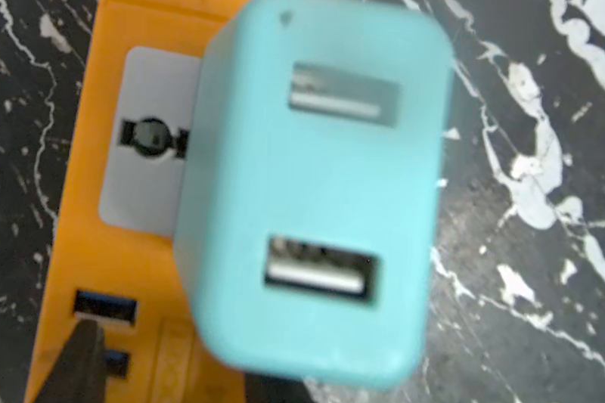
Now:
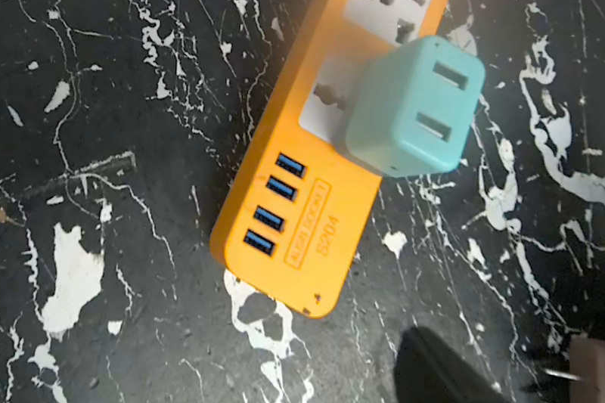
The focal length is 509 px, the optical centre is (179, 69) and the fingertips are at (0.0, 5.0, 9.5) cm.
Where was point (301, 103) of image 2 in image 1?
[97, 185]
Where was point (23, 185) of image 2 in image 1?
out of view
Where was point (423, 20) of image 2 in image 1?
out of view
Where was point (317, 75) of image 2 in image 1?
[118, 110]
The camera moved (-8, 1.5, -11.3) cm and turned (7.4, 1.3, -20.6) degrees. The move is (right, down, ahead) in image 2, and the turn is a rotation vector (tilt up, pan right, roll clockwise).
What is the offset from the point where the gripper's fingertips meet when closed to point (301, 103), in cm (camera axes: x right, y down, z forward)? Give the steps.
Same point in image 1: (97, 185)
Lens distortion: small
Corrected for the turn = (97, 185) rotated by (-7.4, -1.3, 20.6) degrees = (33, 215)
Parallax in x = 33 - 301 = -268 px
Pixels from centre = 33 - 179 = -146 px
Depth = (focal length * move right - pixels from centre * move ahead) / parallax = (509 * (-8) - (-146) * (-11.3)) / (-268) = (-4072 - 1649.8) / (-268) = -5721.8 / (-268) = 21.4 cm
Right of the camera = (x - centre x) * depth / focal length = (301 - 179) * 21.4 / 509 = 5.1 cm
Down from the camera = (y - centre y) * depth / focal length = (103 - 69) * 21.4 / 509 = 1.4 cm
From the fingertips = (right, down, depth) - fingertips = (5.1, 1.4, 21.4) - (0.0, 5.0, 9.5) = (5.1, -3.6, 11.9) cm
Between the fingers? no
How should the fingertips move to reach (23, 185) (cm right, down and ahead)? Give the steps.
Same point in image 1: out of view, so can't triangulate
Estimated depth ≈ 21.9 cm
Right of the camera ≈ -6.7 cm
Down from the camera ≈ 4.7 cm
From the fingertips = (right, down, depth) - fingertips = (-6.7, 4.7, 21.9) - (0.0, 5.0, 9.5) = (-6.7, -0.3, 12.4) cm
Between the fingers? no
